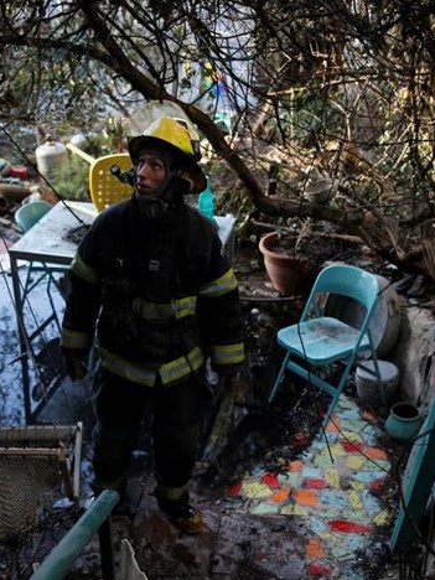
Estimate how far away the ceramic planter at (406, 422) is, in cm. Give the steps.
Endpoints: (411, 403), (396, 441)
True size ~ 27.6 cm
Apparent size = sqrt((411 - 396)**2 + (441 - 403)**2) = 41 px
Focal length ~ 630 px
Depth = focal length * true size / apparent size = 630 * 27.6 / 41 = 424.1 cm
